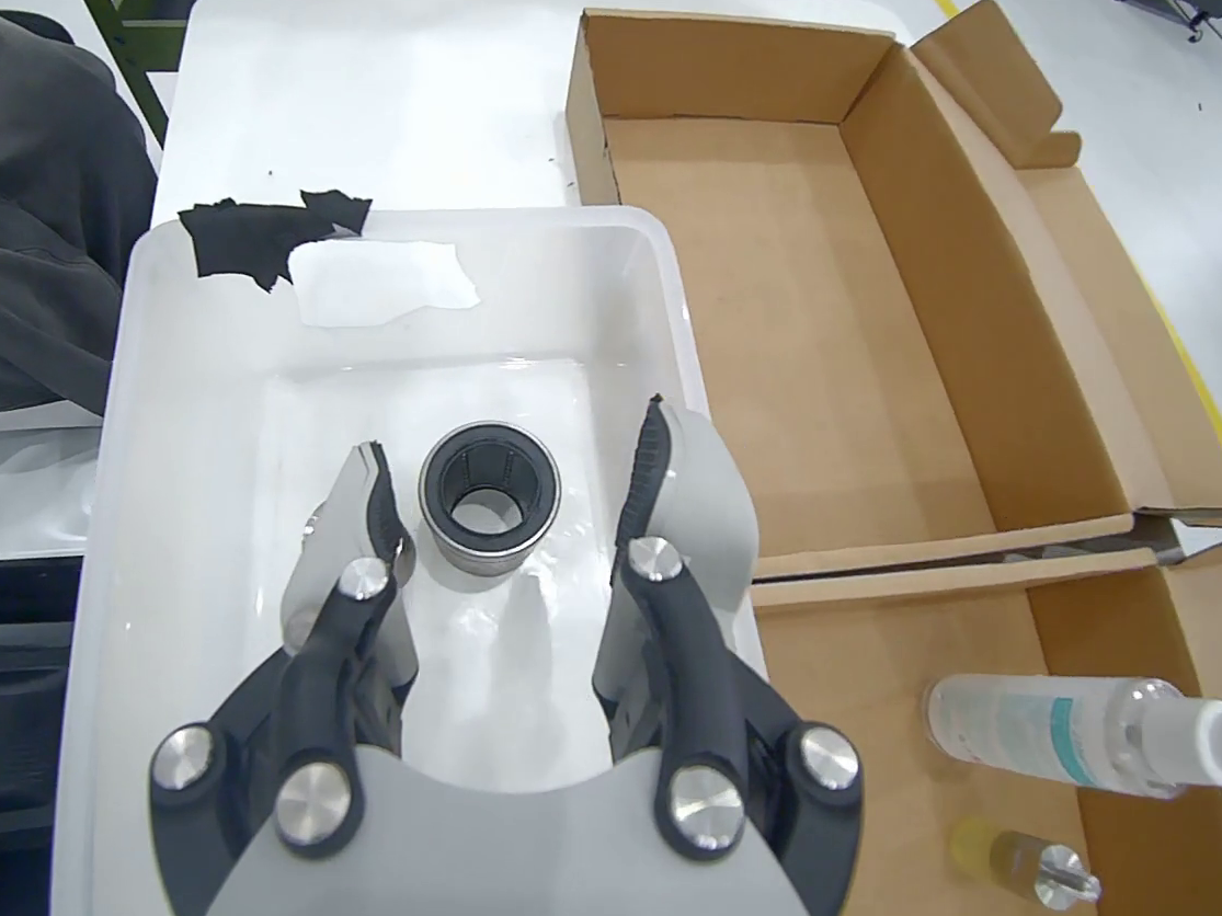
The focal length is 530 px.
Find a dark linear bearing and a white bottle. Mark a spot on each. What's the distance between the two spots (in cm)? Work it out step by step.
Dark linear bearing: pixel (486, 455), depth ≈ 20.7 cm
White bottle: pixel (1016, 712), depth ≈ 19.3 cm
Offset in the image plane ≈ 23.6 cm
Depth offset = 20.7 − 19.3 = 1.4 cm
Straight-line distance = √(offset in the image plane² + depth offset²) = √(23.6² + 1.4²) = 23.6 cm
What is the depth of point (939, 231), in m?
0.304
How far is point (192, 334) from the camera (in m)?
0.210
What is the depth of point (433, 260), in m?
0.212
